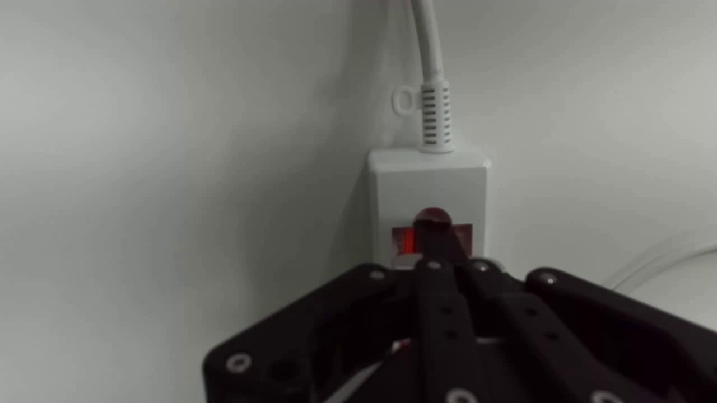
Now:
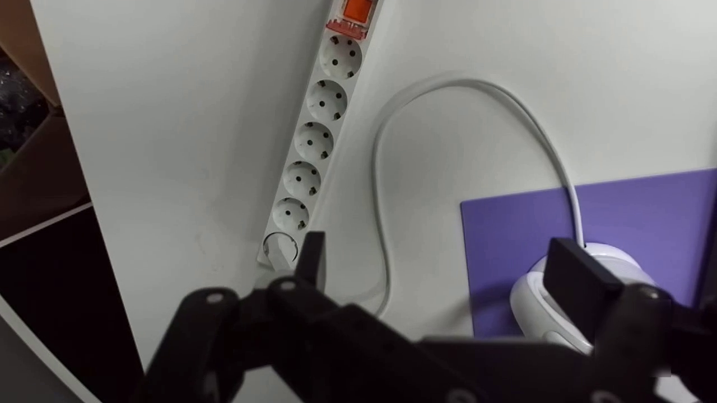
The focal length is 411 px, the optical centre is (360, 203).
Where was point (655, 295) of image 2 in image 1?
on the gripper
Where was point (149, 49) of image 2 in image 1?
[118, 388]
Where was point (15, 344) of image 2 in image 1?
out of view
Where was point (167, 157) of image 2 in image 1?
out of view
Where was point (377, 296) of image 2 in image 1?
out of view
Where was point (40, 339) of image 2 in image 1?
out of view
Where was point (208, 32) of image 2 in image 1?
[204, 328]
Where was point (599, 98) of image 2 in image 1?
out of view
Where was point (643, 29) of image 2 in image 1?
out of view
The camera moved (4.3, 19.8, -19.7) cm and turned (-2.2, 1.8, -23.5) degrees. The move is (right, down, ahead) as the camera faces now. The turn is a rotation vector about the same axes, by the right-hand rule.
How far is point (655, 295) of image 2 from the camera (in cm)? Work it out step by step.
Same point in image 1: it moves with the camera, so can't triangulate
Depth: about 11.4 cm
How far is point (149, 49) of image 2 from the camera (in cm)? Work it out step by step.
Same point in image 1: (118, 388)
Lens distortion: small
Without the rotation = (118, 388) rotated by (2.2, -1.8, 23.5) degrees = (52, 259)
Disparity in y = 259 - 49 = 210 px
Pixels from centre = 259 - 203 = 56 px
Depth = (focal length * move down - pixels from centre * move ahead) / disparity = (411 * 19.8 - 56 * (-19.7)) / 210 = (8137.8 - (-1103.2)) / 210 = 9241 / 210 = 44.0 cm
